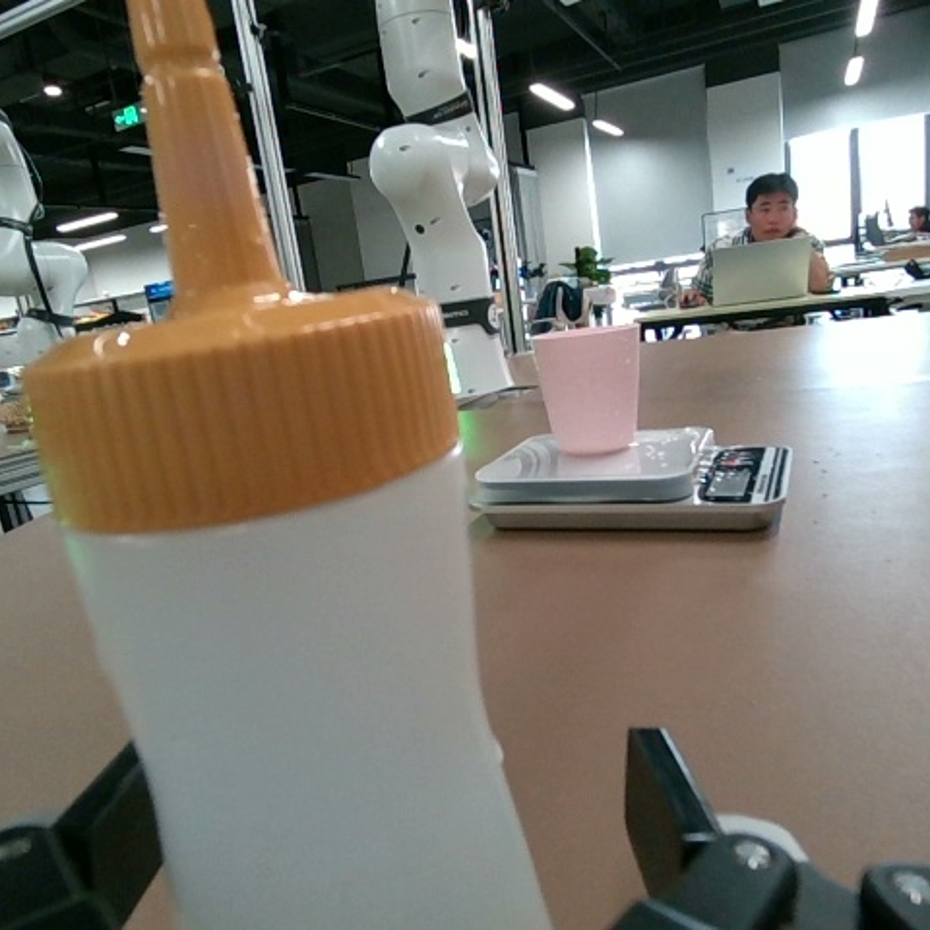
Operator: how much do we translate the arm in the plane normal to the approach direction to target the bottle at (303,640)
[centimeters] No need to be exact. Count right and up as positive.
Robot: -1, 5
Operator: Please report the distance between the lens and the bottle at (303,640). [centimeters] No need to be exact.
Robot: 8
